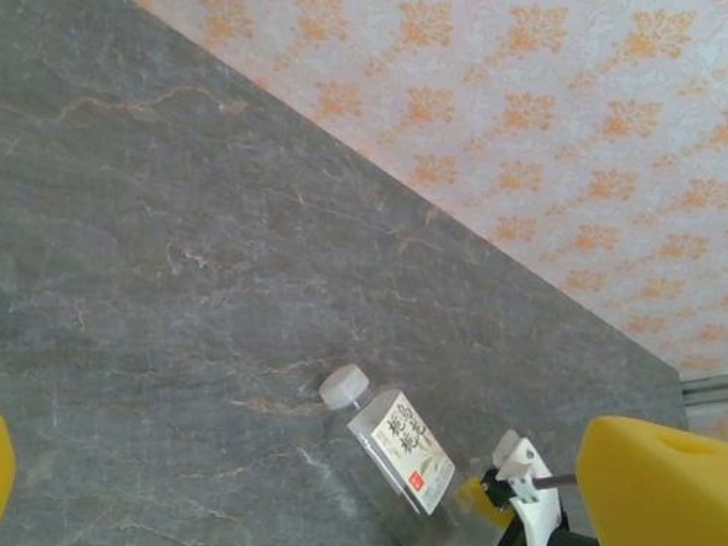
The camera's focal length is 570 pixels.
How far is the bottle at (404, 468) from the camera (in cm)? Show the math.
Actual size: about 7.5 cm
Edge pixels: (368, 494), (440, 444)
Size in pixels = sqrt((440 - 368)^2 + (494 - 444)^2) = 88 px
Distance = focal length * actual size / size in pixels = 570 * 7.5 / 88 = 48.6 cm
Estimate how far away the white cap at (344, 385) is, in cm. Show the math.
Actual size: about 4.1 cm
Edge pixels: (326, 404), (360, 370)
Size in pixels = sqrt((360 - 326)^2 + (404 - 370)^2) = 48 px
Distance = focal length * actual size / size in pixels = 570 * 4.1 / 48 = 48.7 cm
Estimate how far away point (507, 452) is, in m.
0.425
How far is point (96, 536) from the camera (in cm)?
35.7
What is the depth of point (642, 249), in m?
0.686
